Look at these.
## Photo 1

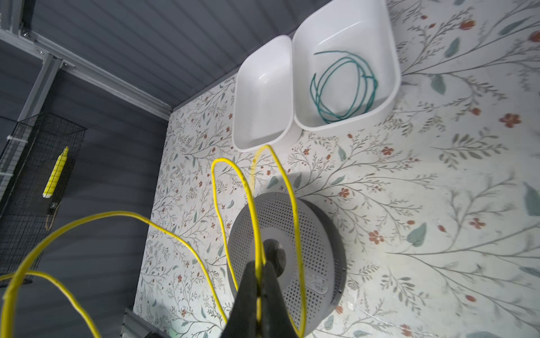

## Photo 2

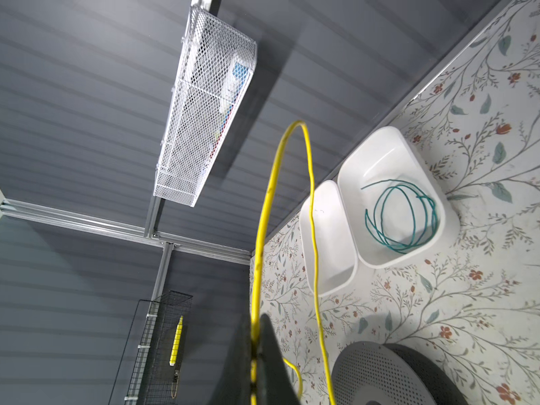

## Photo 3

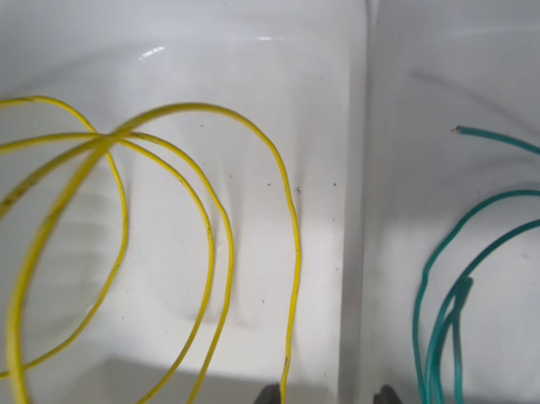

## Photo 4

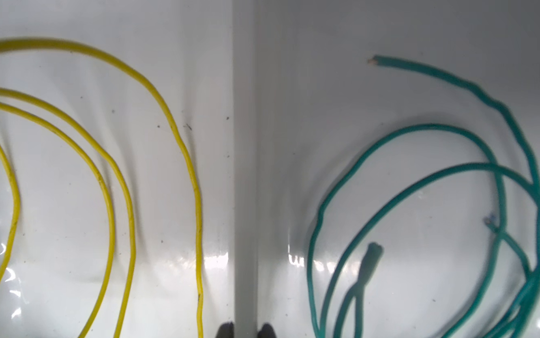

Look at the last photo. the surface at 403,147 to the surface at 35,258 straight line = 188 mm
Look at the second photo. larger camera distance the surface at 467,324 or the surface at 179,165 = the surface at 179,165
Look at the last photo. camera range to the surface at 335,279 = 134 mm
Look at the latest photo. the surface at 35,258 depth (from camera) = 132 mm
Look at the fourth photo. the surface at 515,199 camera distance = 120 mm
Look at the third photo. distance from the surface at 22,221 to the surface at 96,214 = 34 mm
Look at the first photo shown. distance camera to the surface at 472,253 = 222 mm
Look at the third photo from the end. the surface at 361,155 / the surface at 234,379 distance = 523 mm
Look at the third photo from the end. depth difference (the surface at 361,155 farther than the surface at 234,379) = 456 mm
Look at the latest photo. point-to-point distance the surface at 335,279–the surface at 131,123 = 120 mm
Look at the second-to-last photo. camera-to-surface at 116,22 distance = 186 mm
